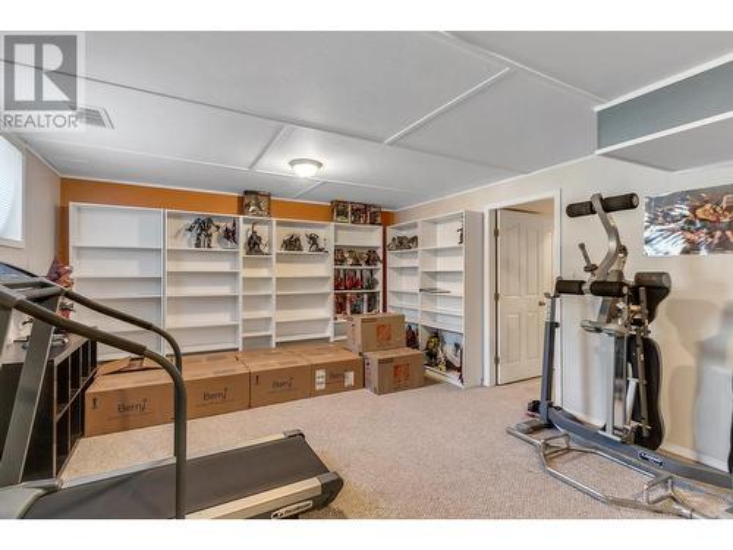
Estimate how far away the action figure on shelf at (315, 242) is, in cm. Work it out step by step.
Edges: (305, 241), (325, 241)
Physical size ≈ 26.2 cm
Size in the image = 325 - 305 = 20 px
Focal length ≈ 350 px
Depth = focal length × physical size / size in the image = 350 × 26.2 / 20 = 458.5 cm
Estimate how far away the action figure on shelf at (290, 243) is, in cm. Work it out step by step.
Edges: (280, 245), (303, 245)
Physical size ≈ 29.3 cm
Size in the image = 303 - 280 = 23 px
Depth = focal length × physical size / size in the image = 350 × 29.3 / 23 = 445.9 cm
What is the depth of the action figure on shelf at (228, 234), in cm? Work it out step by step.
Edges: (233, 219), (232, 246)
Physical size ≈ 33.0 cm
Size in the image = √((233 - 232)² + (246 - 219)²) = 27 px
Depth = focal length × physical size / size in the image = 350 × 33.0 / 27 = 427.8 cm
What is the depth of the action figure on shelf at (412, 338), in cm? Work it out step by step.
Edges: (412, 324), (412, 348)
Physical size ≈ 33.9 cm
Size in the image = 348 - 324 = 24 px
Depth = focal length × physical size / size in the image = 350 × 33.9 / 24 = 494.4 cm
